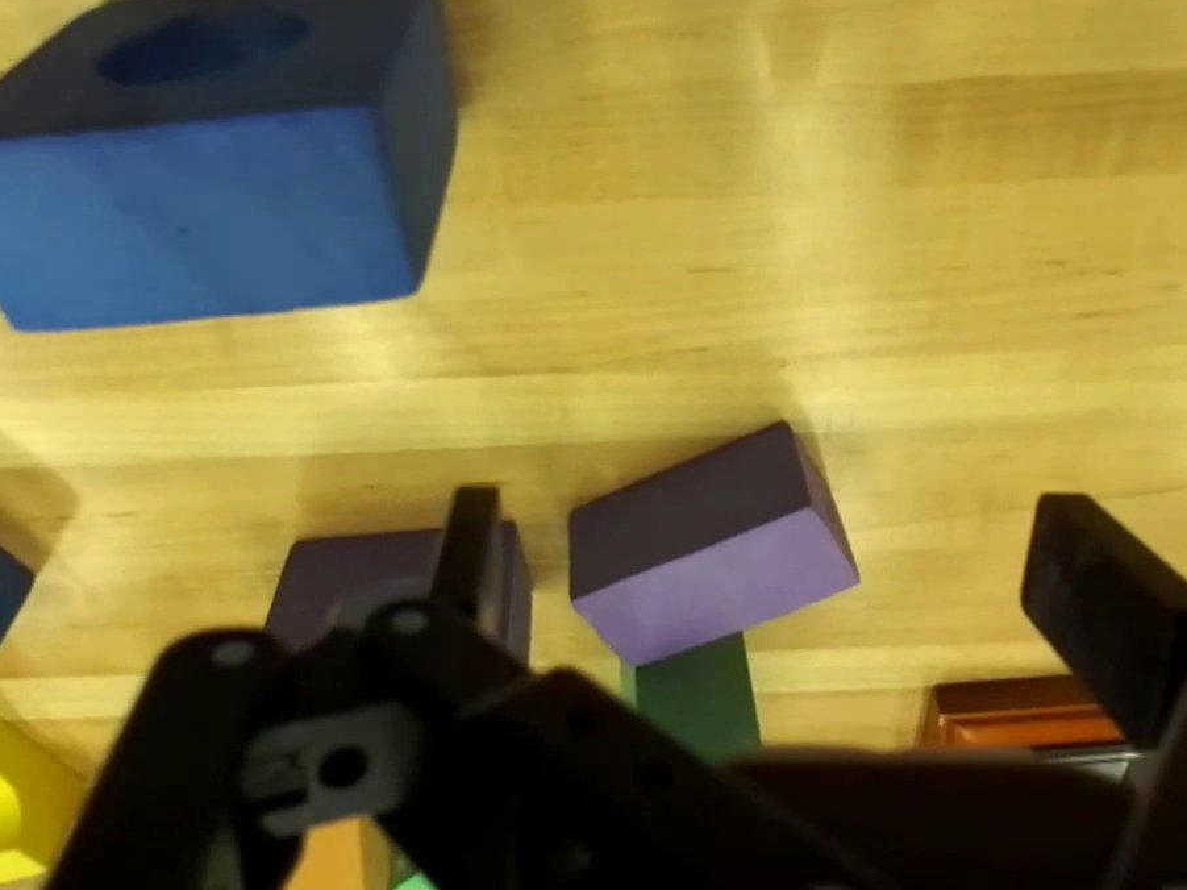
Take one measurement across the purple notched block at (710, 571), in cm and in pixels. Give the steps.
Actual size ≈ 5.2 cm
Edges: (668, 470), (736, 631)
Size in the image = √((736 − 668)² + (631 − 470)²) = 175 px
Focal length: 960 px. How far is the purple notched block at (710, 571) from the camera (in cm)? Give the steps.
Depth = focal length × actual size / size in the image = 960 × 5.2 / 175 = 28.5 cm
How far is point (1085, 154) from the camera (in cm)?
23.6
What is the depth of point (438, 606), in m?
0.12
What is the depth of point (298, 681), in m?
0.11
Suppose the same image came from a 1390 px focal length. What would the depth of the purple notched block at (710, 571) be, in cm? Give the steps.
Depth = focal length × actual size / size in the image = 1390 × 5.2 / 175 = 41.3 cm
